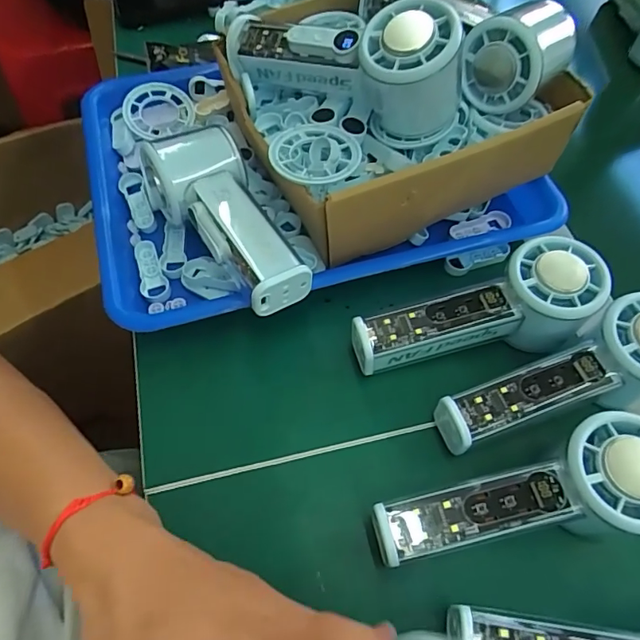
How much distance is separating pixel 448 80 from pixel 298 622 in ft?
1.057

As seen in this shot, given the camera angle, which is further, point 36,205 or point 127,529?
point 36,205

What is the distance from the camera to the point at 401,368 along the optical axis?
311 mm

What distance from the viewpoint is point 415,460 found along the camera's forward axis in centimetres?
29.1

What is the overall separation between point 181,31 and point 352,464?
1.565ft

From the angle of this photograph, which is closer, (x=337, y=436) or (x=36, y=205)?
(x=337, y=436)

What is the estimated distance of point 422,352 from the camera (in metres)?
0.300

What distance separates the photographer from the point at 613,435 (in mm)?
241

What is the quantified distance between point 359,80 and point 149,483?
27.7 centimetres

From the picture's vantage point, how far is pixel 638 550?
0.269 metres

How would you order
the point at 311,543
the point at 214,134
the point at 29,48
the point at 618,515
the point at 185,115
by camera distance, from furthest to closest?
the point at 29,48 > the point at 185,115 > the point at 214,134 > the point at 311,543 > the point at 618,515

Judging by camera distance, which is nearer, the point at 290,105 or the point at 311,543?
the point at 311,543

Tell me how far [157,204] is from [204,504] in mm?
226

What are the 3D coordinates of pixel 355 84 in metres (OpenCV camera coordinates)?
(0.023, -0.151, 0.308)

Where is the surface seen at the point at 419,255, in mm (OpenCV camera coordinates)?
(69, -44, 331)

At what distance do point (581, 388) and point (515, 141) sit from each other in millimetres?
153

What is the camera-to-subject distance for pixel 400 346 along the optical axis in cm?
28.8

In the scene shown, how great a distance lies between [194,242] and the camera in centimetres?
35.4

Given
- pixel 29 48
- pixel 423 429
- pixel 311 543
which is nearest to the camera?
pixel 311 543

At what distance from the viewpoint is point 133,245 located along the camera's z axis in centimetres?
34.8

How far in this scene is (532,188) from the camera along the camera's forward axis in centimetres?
36.1

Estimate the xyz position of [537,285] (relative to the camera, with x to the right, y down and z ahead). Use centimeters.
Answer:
(12.9, -2.1, 28.4)

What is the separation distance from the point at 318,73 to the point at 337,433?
0.230 metres
